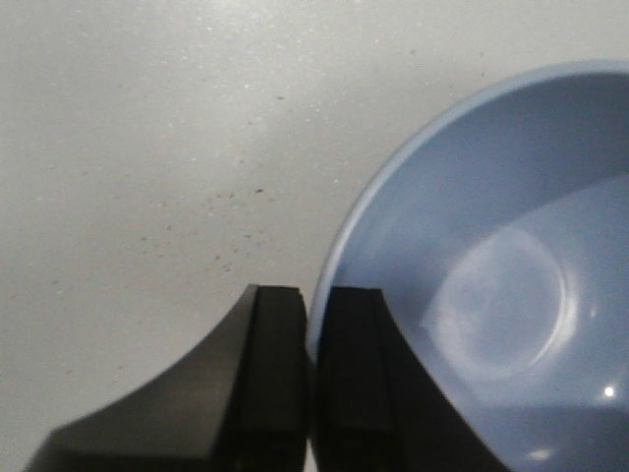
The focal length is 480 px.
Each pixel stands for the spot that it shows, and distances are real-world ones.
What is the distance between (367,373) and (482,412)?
92 mm

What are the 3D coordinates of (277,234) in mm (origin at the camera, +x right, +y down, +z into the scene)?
(-14, 8, 182)

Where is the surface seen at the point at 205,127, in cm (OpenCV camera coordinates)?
(-4.2, -3.3, 18.3)

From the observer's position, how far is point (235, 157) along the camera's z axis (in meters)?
0.18

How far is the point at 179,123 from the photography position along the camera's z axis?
0.605 ft

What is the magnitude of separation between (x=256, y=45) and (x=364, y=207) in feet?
0.27

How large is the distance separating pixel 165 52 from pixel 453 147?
0.379ft

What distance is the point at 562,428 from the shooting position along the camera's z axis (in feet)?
0.50

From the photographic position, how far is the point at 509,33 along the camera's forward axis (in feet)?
0.54

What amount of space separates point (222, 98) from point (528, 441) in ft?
0.51

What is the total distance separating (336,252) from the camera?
12.7 cm

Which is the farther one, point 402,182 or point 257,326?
point 402,182

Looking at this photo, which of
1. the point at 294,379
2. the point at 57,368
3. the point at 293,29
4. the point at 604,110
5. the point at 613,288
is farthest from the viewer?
the point at 57,368

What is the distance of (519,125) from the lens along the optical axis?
13.0cm

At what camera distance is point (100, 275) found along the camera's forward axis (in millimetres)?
193

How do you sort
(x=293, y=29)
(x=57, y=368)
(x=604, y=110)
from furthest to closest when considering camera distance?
(x=57, y=368) > (x=293, y=29) > (x=604, y=110)

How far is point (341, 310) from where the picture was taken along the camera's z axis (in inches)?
4.19

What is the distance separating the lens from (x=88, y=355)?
196mm

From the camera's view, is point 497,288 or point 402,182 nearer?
point 402,182

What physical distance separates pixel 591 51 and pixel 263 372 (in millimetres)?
152

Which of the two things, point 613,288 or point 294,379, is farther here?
point 613,288

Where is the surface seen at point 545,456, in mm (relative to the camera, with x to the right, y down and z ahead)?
(71, 75, 150)

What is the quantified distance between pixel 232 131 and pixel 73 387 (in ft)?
0.40
